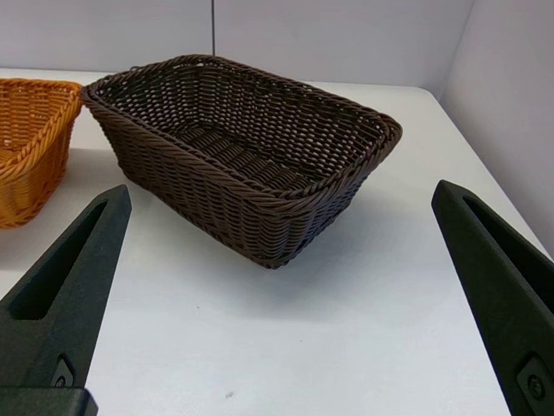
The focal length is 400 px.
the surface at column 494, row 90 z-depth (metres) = 0.582
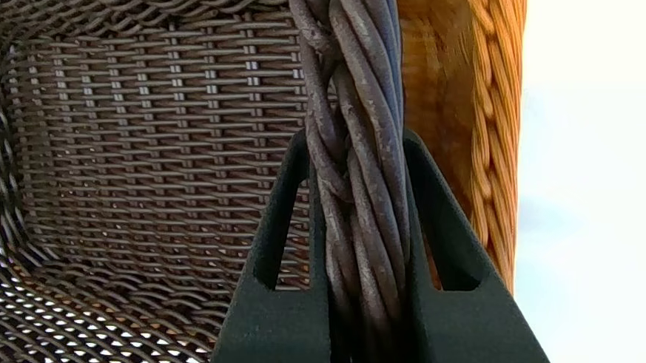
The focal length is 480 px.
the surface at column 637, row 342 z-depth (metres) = 0.251
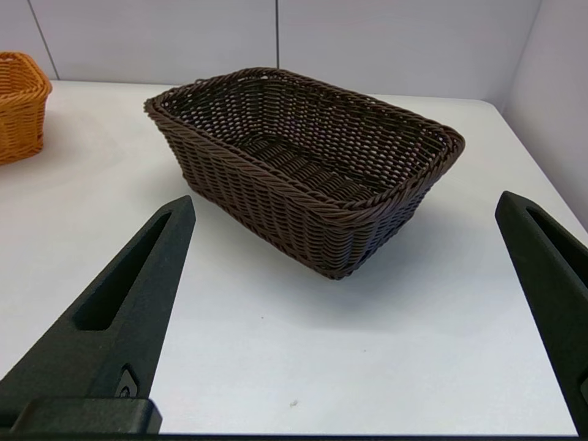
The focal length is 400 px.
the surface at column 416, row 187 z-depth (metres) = 0.310
